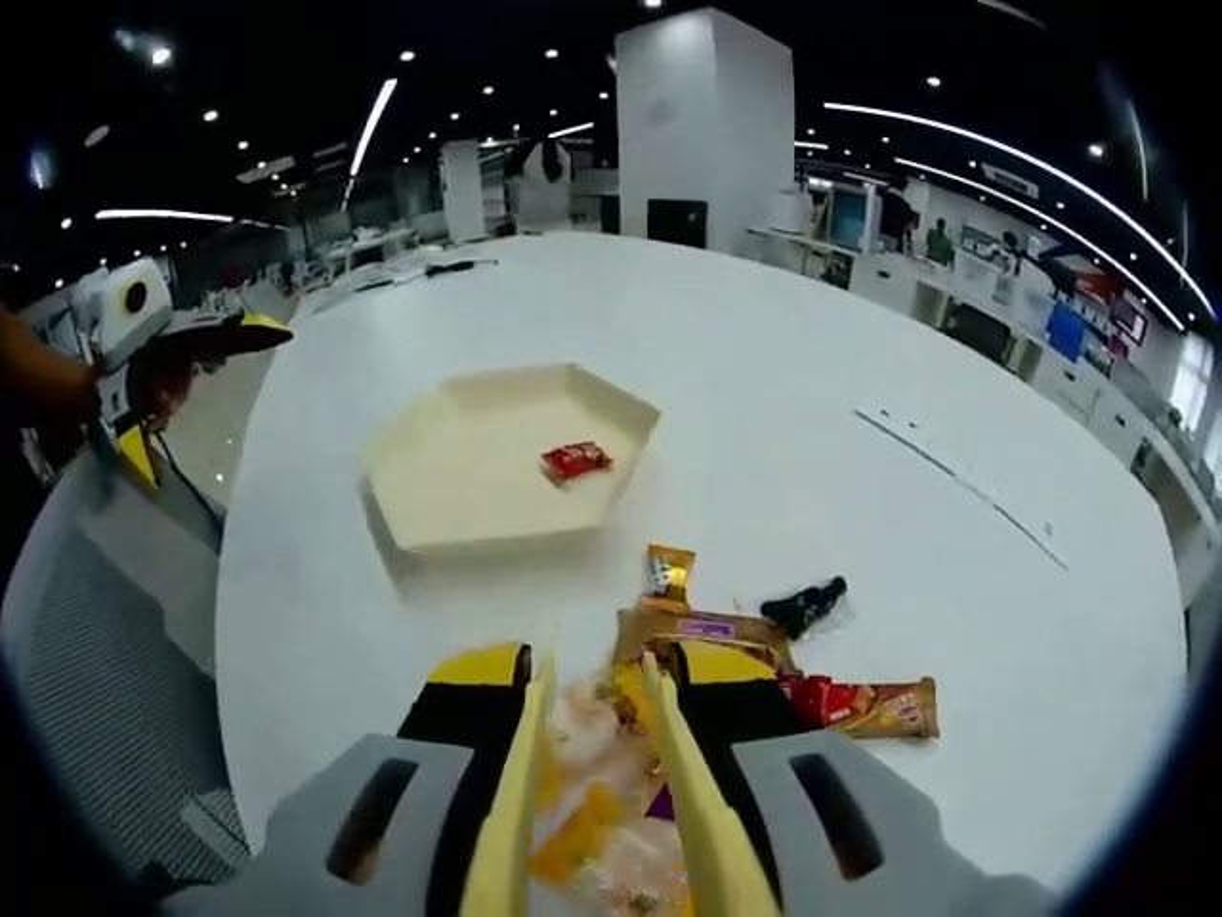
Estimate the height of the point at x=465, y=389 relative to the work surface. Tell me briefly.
Relative to the work surface, the height of the point at x=465, y=389 is 2.5 centimetres.

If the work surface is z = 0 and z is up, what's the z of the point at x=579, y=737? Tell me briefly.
Measured up from the work surface, the point at x=579, y=737 is at 1.8 centimetres.

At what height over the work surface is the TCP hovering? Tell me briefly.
The fingertips are 6.3 centimetres off the work surface.

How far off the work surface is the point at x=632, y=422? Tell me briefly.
The point at x=632, y=422 is 1.8 centimetres above the work surface.

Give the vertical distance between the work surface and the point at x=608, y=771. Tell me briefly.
Relative to the work surface, the height of the point at x=608, y=771 is 1.6 centimetres.

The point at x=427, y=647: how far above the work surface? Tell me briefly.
Relative to the work surface, the height of the point at x=427, y=647 is 0.0 centimetres.

